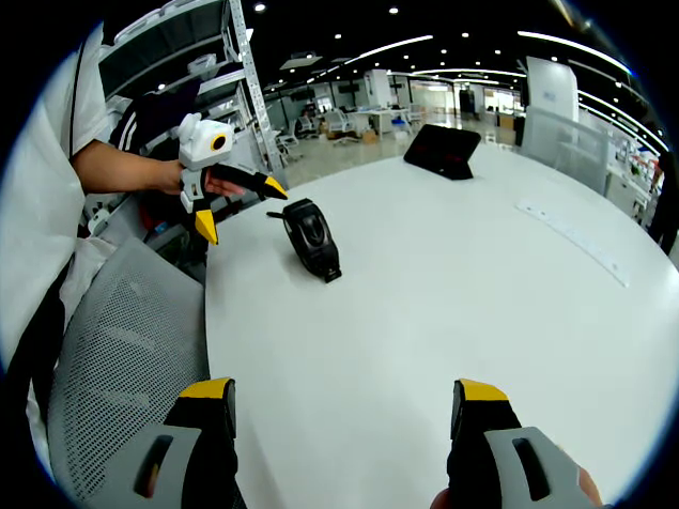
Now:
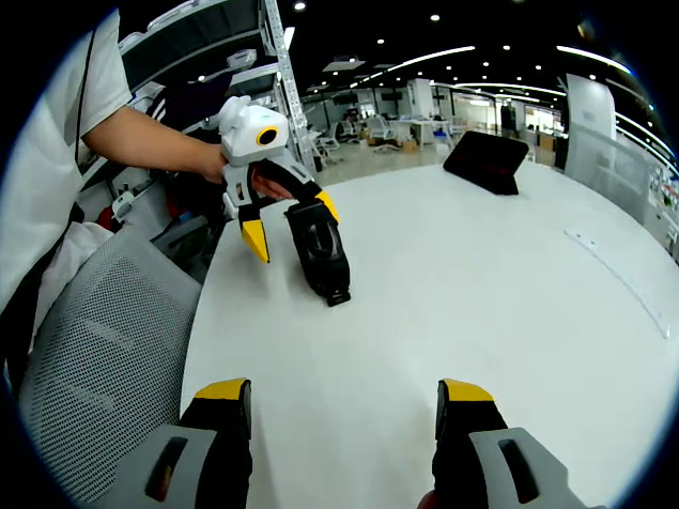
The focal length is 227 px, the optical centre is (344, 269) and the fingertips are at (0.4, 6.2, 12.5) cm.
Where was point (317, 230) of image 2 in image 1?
[313, 224]
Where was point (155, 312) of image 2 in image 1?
[169, 313]
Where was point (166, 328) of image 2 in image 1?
[182, 328]
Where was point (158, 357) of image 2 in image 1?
[181, 355]
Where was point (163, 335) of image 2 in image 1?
[180, 334]
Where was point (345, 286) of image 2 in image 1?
[337, 265]
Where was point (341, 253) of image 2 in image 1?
[330, 240]
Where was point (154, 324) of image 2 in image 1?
[170, 324]
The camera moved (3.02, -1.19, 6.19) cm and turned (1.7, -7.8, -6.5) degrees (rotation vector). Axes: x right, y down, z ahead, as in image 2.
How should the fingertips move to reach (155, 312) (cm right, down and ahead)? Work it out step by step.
In image 1: (169, 313)
Lens distortion: too large to triangulate
Depth by eye ≈ 21.6 cm
Right of the camera ≈ -24.7 cm
Down from the camera ≈ 5.6 cm
From the fingertips = (right, down, depth) - fingertips = (-24.7, 5.6, 21.6) - (0.4, 6.2, 12.5) = (-25.1, -0.6, 9.1) cm
Is that point where the fingertips would close? no
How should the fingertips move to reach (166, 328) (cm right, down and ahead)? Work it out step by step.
In image 1: (182, 328)
Lens distortion: too large to triangulate
Depth by eye ≈ 22.2 cm
Right of the camera ≈ -23.3 cm
Down from the camera ≈ 7.7 cm
From the fingertips = (right, down, depth) - fingertips = (-23.3, 7.7, 22.2) - (0.4, 6.2, 12.5) = (-23.7, 1.5, 9.7) cm
Is that point where the fingertips would close? no
